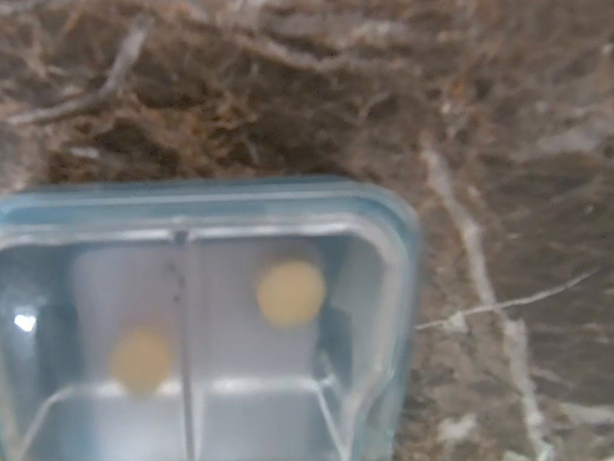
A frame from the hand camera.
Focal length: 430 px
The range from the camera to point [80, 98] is 6.4 cm.
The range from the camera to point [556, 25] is 8.0 cm.
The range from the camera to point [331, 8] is 7.1 cm.
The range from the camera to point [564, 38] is 8.1 cm.
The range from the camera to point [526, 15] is 7.8 cm.
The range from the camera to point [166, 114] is 6.9 cm.
